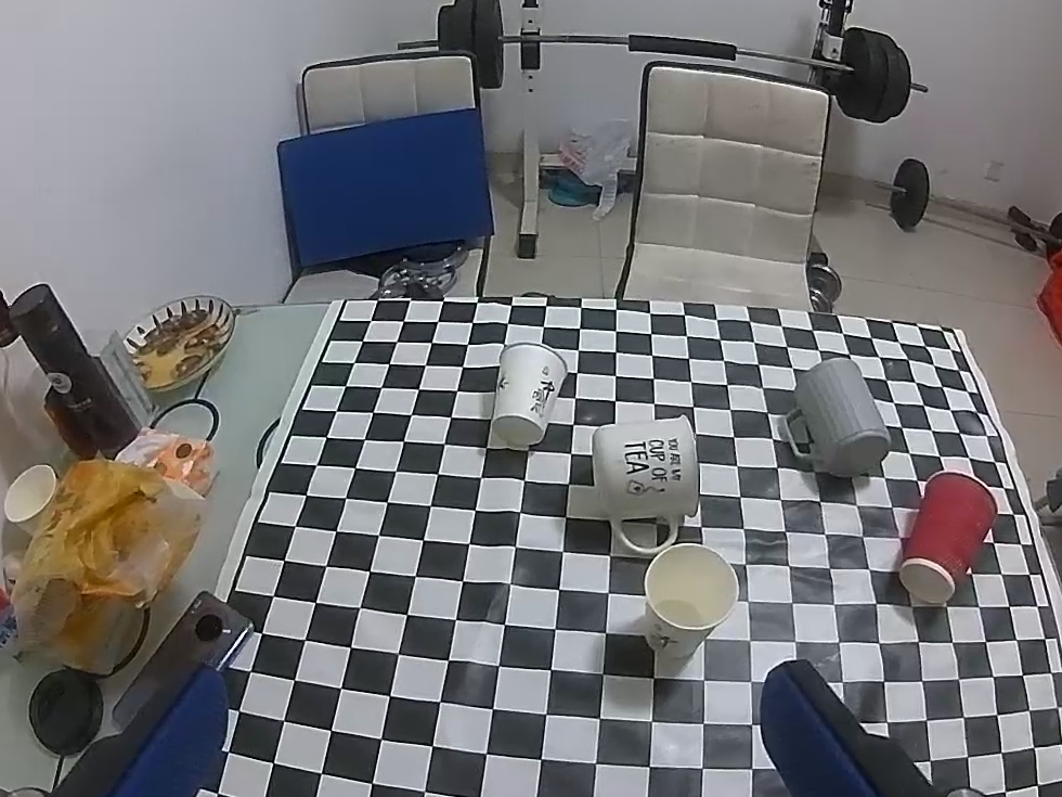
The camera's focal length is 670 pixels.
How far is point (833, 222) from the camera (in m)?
2.21
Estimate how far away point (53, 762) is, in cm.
49.9
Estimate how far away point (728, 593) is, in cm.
48.7
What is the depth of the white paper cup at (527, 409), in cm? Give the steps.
Physical size ≈ 11.1 cm
Edge pixels: (522, 449), (536, 343)
Size in pixels = √((536 - 522)² + (449 - 343)²) = 107 px
Distance from the camera = focal length · physical size / size in pixels = 670 · 11.1 / 107 = 69.5 cm
